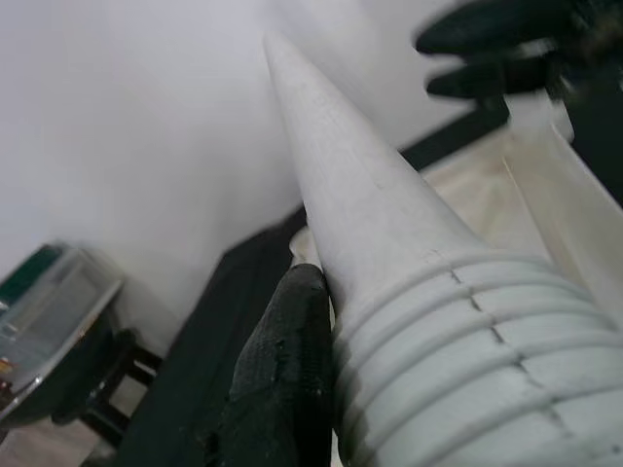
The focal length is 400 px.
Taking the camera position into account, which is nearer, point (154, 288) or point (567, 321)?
point (567, 321)

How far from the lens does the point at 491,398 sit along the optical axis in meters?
0.06

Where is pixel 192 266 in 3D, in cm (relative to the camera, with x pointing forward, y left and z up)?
(85.2, 26.9, -6.8)

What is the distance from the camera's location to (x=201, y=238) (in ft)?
2.69

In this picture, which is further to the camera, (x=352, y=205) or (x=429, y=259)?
(x=352, y=205)

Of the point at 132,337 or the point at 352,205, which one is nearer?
the point at 352,205

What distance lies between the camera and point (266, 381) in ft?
0.20

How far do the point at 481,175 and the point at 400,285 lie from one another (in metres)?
0.39

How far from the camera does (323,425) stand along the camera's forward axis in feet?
0.21

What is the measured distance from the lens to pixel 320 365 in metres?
0.07

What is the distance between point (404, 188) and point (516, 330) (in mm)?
41

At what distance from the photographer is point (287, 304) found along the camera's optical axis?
76mm

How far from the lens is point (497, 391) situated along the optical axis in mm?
61

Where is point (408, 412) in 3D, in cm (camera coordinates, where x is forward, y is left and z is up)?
(6.2, -1.5, -2.8)

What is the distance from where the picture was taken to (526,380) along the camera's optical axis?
2.42 inches

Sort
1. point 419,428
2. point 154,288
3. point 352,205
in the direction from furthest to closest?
point 154,288 > point 352,205 > point 419,428

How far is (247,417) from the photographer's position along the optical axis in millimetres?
61

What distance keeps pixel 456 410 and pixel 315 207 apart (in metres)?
0.06

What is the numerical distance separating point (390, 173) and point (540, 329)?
5.0 cm

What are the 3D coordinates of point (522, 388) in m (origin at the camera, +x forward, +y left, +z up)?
(0.061, -0.032, -0.024)

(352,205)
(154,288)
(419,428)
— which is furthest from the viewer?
(154,288)
